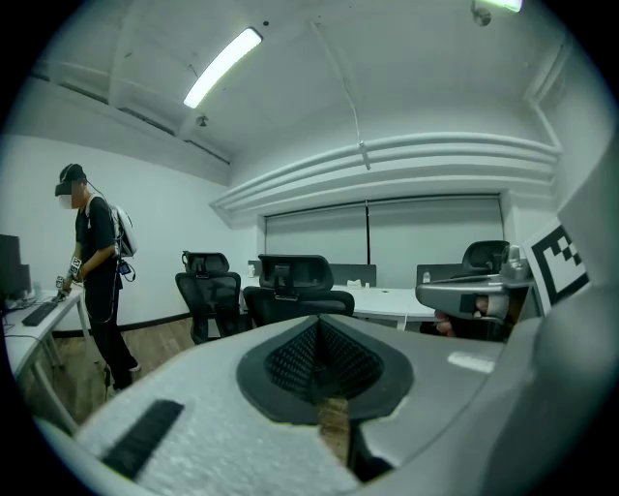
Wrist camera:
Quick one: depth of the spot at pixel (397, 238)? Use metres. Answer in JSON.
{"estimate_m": 1.56}
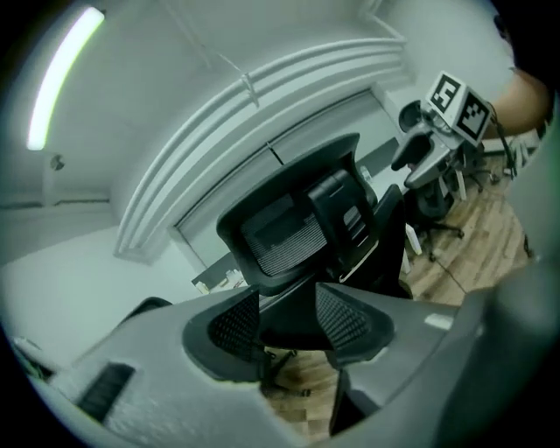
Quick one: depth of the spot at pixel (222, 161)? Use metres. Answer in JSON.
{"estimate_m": 1.33}
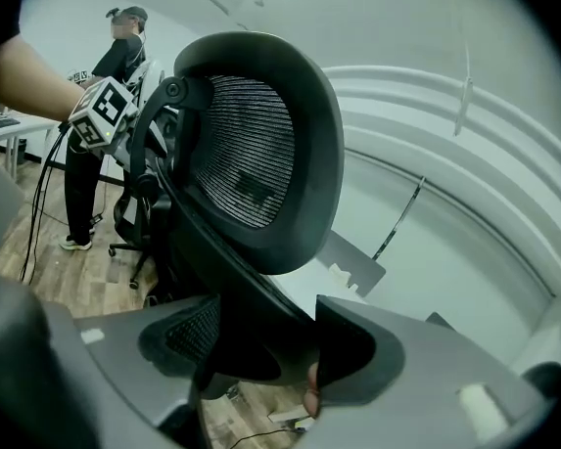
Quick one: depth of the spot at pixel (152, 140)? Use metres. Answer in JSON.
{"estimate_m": 0.22}
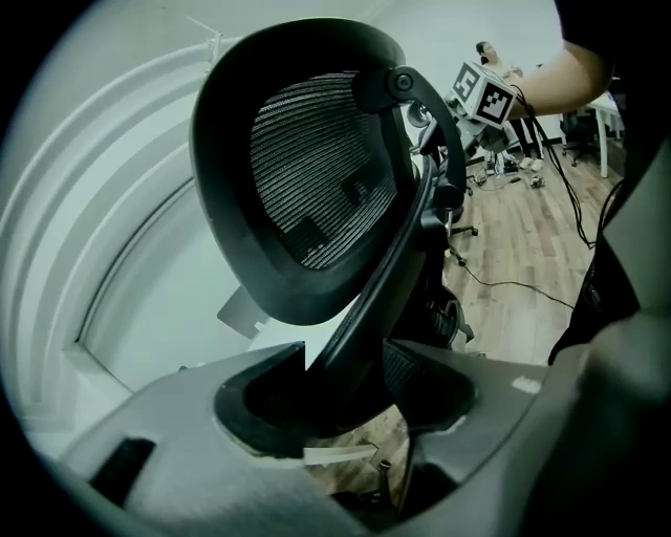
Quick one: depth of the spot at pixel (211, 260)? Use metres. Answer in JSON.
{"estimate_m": 0.87}
